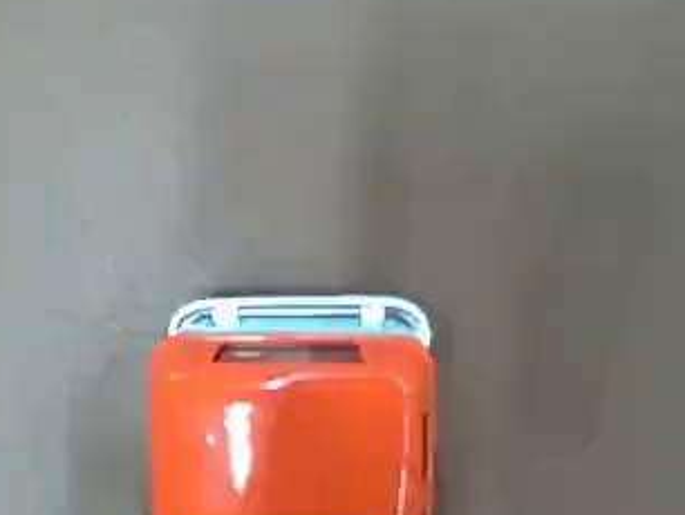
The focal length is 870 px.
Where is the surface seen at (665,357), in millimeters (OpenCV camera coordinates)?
(67, 21, 176)

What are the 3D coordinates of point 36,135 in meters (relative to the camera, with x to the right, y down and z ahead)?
(-0.060, -0.023, 0.175)

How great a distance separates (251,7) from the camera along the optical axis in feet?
0.573

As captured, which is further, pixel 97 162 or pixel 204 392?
pixel 97 162

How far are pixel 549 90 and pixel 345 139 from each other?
4.1cm

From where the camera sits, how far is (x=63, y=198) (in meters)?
0.176

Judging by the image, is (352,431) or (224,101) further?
(224,101)

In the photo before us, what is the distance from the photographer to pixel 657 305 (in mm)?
175

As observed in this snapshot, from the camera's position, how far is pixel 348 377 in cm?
13.5

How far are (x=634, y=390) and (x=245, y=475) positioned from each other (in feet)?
0.288

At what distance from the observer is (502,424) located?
176 millimetres

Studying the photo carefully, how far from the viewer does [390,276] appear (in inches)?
6.91

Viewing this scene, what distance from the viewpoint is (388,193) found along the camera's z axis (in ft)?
0.575

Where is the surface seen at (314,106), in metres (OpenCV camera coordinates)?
(-0.005, -0.029, 0.175)

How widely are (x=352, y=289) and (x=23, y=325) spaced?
67 mm

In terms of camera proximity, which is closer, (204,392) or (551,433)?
(204,392)

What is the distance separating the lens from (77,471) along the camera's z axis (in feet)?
0.580

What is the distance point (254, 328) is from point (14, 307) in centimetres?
5.4

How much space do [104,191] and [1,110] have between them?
2.5 cm

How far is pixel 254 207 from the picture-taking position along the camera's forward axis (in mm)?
175

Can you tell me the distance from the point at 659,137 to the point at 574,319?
4.0 cm
